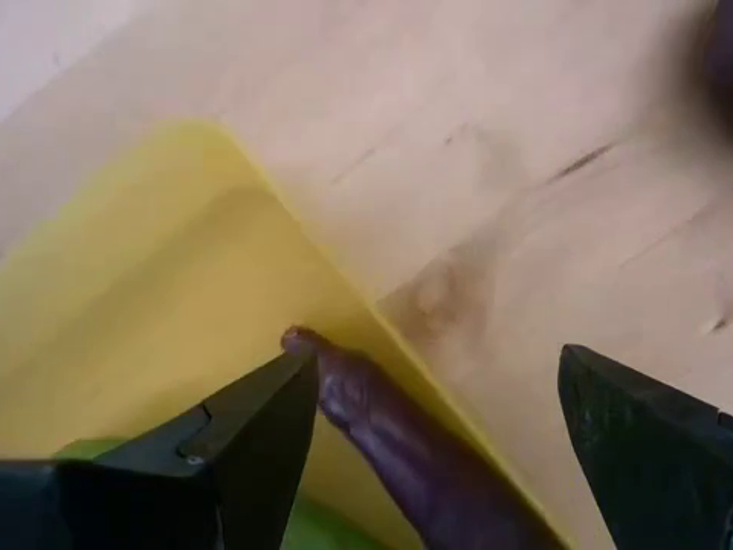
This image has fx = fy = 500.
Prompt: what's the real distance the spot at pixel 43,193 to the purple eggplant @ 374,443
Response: ~16.0 centimeters

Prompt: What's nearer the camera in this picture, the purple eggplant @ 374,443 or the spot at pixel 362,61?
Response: the purple eggplant @ 374,443

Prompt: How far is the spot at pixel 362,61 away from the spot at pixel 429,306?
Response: ~9.8 centimeters

